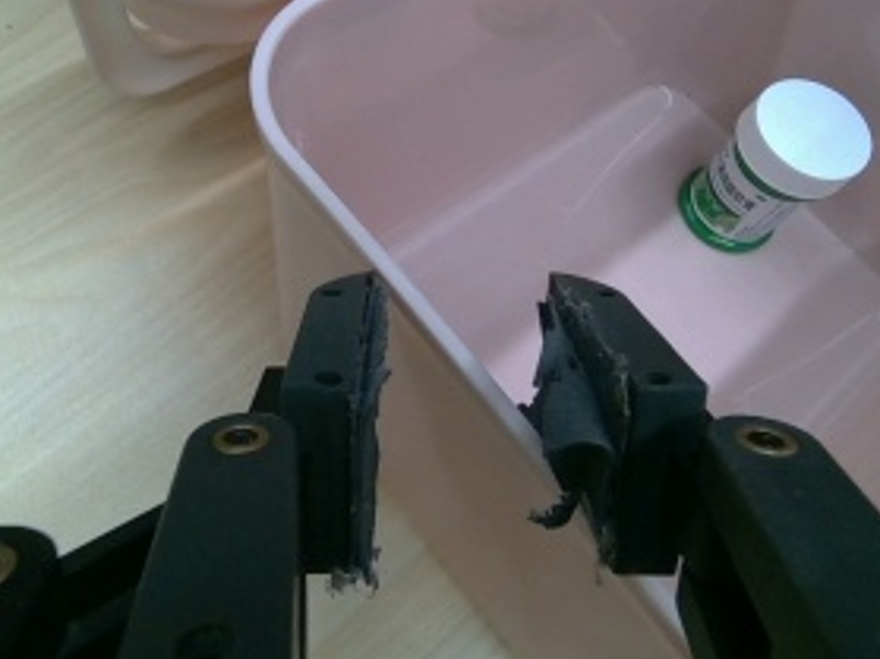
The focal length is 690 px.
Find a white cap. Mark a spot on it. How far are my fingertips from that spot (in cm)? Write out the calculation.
Where the fingertips would meet: at (461, 345), depth: about 11.4 cm
White cap: at (805, 137), depth: about 21.9 cm
Ahead = object depth - fingertip depth = 21.9 - 11.4 = 10.5 cm
Right of the fingertips: about 12.0 cm
Down from the fingertips: about -6.0 cm
Straight-line distance = sqrt(ahead^2 + right^2 + down^2) = sqrt(10.5^2 + 12.0^2 + (-6.0)^2) = 17.0 cm
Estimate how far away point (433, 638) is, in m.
0.197
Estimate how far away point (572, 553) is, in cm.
9.2
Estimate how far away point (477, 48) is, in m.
0.175
